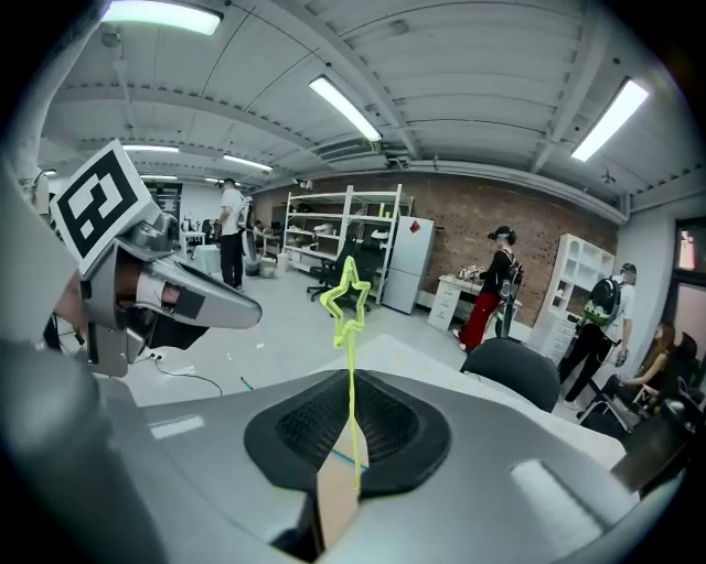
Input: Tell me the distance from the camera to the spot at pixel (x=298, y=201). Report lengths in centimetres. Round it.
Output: Approx. 408 centimetres.
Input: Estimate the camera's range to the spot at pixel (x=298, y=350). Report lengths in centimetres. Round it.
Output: Approx. 150 centimetres.
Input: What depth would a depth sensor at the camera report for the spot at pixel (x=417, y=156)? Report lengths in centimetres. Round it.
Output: Approx. 235 centimetres.
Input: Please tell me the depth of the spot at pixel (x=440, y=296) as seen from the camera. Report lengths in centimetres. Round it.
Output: Approx. 230 centimetres.
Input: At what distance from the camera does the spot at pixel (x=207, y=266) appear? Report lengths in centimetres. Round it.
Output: Approx. 234 centimetres.
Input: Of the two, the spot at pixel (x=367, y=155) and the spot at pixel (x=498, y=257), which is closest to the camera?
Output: The spot at pixel (x=498, y=257).
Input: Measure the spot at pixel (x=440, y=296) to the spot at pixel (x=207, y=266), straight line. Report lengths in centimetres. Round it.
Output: Approx. 379 centimetres.
